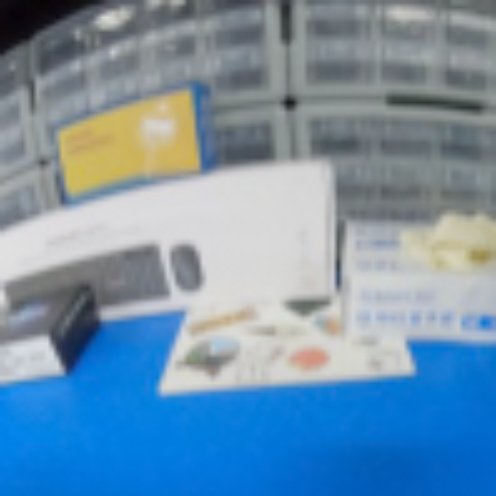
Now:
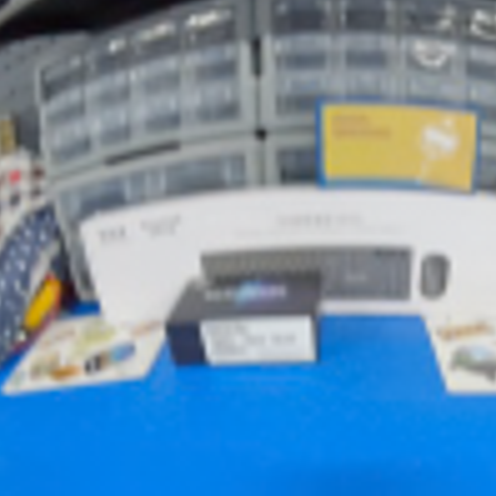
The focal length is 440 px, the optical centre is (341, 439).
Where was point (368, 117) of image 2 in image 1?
[92, 130]
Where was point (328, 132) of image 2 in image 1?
[64, 154]
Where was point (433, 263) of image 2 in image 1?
[181, 254]
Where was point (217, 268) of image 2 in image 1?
[14, 294]
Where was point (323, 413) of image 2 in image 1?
[48, 425]
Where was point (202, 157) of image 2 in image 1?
[7, 194]
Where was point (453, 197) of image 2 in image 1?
[184, 181]
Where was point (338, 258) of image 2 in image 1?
[96, 267]
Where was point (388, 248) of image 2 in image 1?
[134, 248]
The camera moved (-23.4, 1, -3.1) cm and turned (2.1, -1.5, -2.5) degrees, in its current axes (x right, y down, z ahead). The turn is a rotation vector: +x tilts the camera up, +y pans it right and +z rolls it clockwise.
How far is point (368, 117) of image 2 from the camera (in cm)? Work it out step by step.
Same point in image 1: (92, 130)
Lens distortion: too large to triangulate
Depth by eye ≈ 32.0 cm
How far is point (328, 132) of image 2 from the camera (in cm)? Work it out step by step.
Same point in image 1: (64, 154)
Lens distortion: too large to triangulate
Depth by eye ≈ 33.1 cm
